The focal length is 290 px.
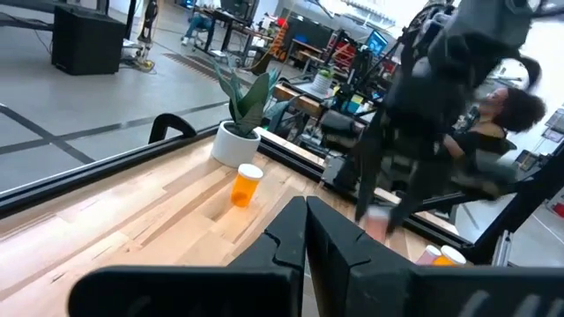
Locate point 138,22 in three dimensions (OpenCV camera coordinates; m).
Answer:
(-2.129, -2.033, 4.152)

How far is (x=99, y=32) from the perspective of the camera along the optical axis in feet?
9.54

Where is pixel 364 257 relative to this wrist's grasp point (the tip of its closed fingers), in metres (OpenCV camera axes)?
(0.007, 0.002, -0.048)

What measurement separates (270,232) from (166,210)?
40.9 cm

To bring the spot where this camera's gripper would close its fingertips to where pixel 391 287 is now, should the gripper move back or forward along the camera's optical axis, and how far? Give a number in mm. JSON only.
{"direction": "back", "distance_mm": 67}

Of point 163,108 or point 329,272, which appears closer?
point 329,272

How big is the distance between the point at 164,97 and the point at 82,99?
899mm

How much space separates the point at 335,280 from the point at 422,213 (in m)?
0.86

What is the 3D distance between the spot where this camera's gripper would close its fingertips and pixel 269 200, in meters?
0.48

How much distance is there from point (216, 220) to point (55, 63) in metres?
3.42

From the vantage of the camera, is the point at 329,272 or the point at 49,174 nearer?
the point at 329,272

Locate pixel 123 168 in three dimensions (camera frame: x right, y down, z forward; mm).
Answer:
(-270, 13, 479)

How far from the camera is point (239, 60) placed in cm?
504.5

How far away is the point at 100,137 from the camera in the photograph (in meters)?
2.11

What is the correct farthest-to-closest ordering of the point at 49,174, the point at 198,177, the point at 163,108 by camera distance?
the point at 163,108
the point at 49,174
the point at 198,177

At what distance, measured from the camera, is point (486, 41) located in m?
0.23

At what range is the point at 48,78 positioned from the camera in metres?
2.60

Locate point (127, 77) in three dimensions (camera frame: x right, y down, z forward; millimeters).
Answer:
(-1876, -1005, 3396)

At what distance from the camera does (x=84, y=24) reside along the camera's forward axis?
272.1 centimetres

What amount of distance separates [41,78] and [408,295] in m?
3.44

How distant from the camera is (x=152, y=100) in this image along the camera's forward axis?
306.3 centimetres

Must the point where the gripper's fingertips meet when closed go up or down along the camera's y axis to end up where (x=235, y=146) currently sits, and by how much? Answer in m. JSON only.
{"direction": "up", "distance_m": 0.050}

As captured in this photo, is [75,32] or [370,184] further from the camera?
[75,32]

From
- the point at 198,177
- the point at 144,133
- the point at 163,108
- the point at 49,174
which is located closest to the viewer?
the point at 198,177

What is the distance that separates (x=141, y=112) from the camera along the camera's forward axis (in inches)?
107.59

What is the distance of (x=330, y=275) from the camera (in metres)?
0.07

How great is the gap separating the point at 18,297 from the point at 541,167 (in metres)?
0.86
